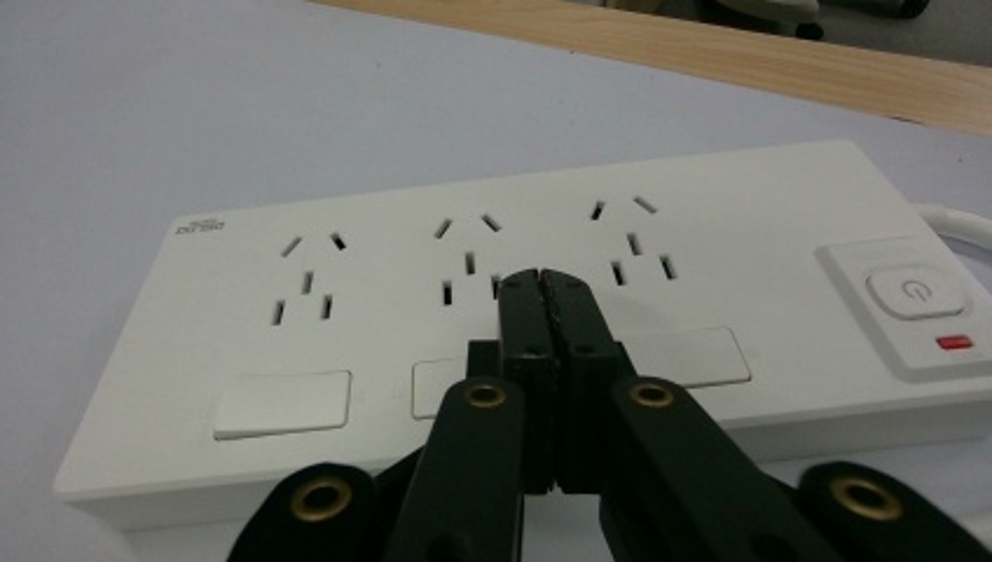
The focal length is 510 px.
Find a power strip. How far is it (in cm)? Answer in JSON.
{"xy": [354, 307], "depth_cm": 12.9}
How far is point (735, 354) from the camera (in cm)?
11.2
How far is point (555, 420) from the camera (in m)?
0.08
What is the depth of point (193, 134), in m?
0.23
